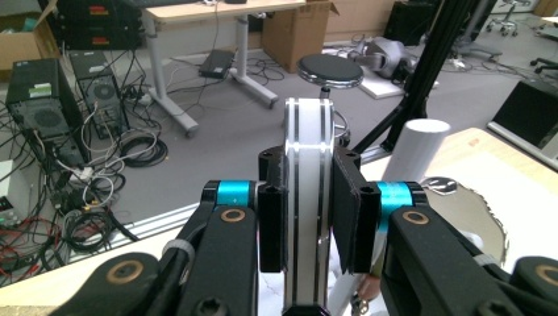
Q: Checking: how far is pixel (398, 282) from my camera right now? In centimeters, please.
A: 7.0 centimeters
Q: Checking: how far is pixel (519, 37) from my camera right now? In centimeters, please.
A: 379.1 centimeters
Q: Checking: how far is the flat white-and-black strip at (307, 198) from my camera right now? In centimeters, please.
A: 8.7 centimeters
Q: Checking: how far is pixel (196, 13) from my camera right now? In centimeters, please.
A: 112.7 centimeters
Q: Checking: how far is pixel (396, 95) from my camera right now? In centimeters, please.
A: 217.5 centimeters
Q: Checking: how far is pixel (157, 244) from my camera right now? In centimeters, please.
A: 38.2 centimeters
